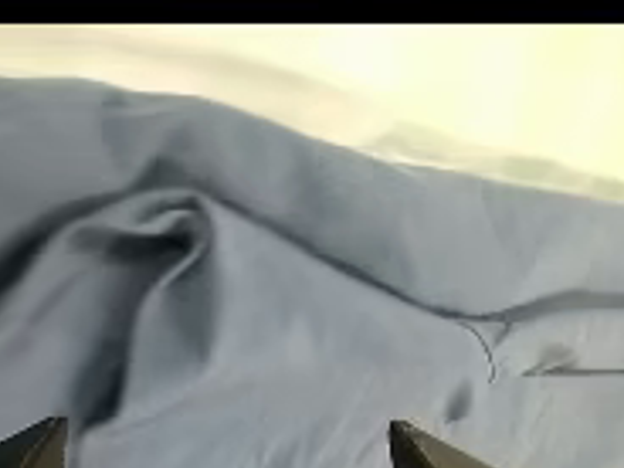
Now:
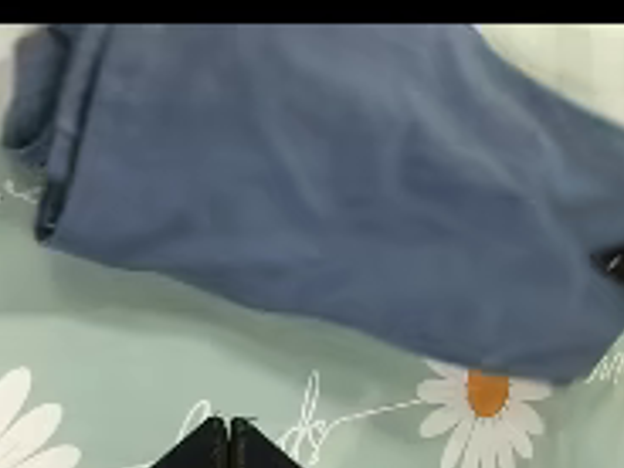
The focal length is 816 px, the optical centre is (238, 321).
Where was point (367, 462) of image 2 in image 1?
out of view
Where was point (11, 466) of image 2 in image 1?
out of view
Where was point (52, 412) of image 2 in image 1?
out of view
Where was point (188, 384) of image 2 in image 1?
out of view
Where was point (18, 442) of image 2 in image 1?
out of view
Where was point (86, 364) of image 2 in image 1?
out of view
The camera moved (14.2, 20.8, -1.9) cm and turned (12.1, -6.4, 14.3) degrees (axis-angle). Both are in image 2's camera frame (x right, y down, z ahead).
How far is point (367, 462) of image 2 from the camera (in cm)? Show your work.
Same point in image 1: out of view, so can't triangulate
Depth ≈ 40.8 cm
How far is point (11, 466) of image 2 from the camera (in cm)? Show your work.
Same point in image 1: out of view, so can't triangulate
Depth ≈ 30.2 cm
